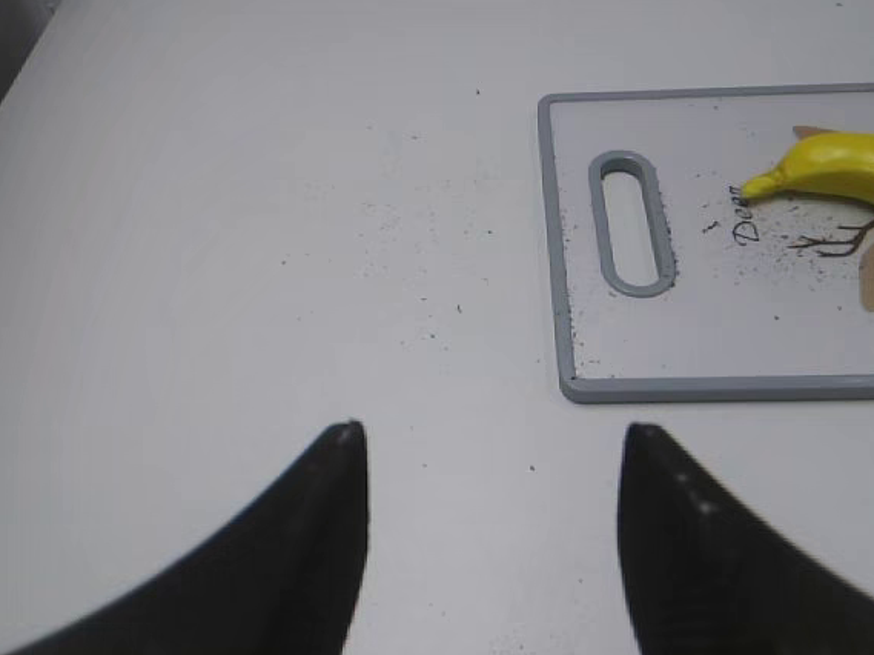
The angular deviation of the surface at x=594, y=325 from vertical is 90°.
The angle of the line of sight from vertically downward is 34°.
